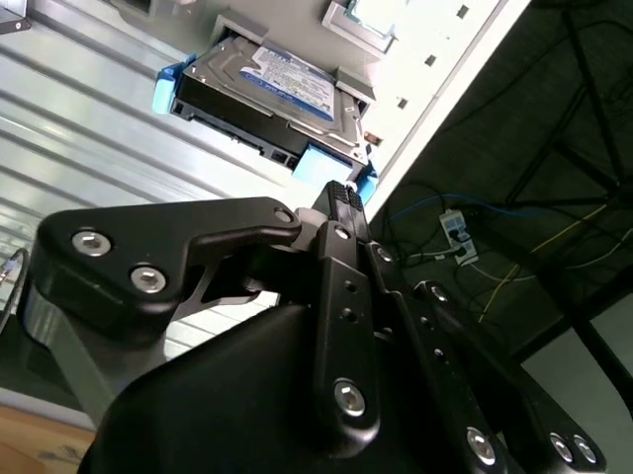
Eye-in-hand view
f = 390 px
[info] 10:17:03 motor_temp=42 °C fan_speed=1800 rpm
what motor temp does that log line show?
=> the log line shows a motor temp of 42 °c.
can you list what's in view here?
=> there's a black gripper, a hard drive in a holder with blue parts, a ridged silver surface, a pale perforated panel, and some cables with a power strip on the floor.
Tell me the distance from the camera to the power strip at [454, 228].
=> 136.5 cm
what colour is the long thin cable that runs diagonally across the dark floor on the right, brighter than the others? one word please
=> yellow
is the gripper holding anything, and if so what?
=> nothing that i can see
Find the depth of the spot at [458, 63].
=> 32.1 cm
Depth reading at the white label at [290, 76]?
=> 25.5 cm
